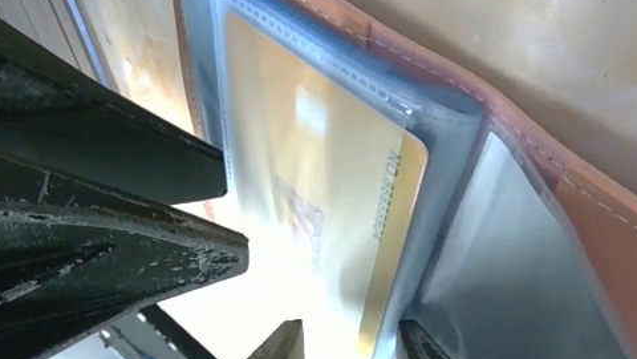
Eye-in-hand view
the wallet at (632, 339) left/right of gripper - right
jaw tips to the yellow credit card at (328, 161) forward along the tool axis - 0.6 in
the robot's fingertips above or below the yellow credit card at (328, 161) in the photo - below
